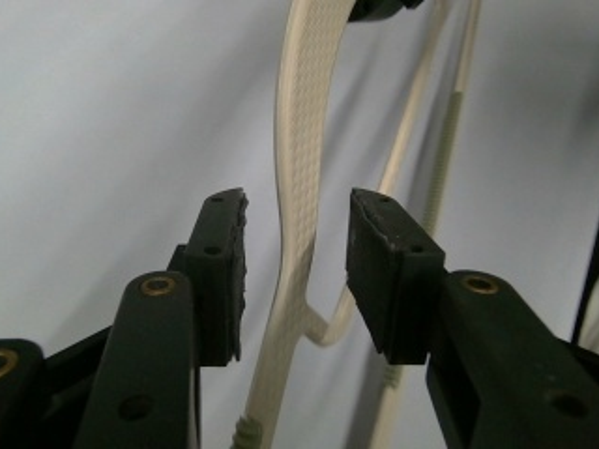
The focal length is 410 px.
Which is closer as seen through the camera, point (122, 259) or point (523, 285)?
point (122, 259)

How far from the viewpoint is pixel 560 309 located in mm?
203

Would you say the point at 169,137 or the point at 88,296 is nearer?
the point at 88,296

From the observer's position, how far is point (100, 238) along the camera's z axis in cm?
15.2

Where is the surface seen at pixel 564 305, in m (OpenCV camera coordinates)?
(0.128, 0.039, 0.204)

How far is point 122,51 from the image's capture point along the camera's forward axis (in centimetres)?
18.1

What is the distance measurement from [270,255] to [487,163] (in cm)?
13.1

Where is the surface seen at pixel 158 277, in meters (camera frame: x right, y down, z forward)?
(-0.027, 0.010, 0.076)

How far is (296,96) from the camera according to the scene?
9.4 cm

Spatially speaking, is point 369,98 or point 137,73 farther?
point 369,98

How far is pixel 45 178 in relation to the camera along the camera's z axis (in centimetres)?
15.3

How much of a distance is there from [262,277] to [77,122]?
0.102 m

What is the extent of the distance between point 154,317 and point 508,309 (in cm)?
5.9

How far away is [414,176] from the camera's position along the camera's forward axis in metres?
0.204

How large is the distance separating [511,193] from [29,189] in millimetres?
226

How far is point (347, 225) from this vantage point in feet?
0.606

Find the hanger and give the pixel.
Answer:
(302, 169)

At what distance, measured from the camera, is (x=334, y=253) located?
178 millimetres
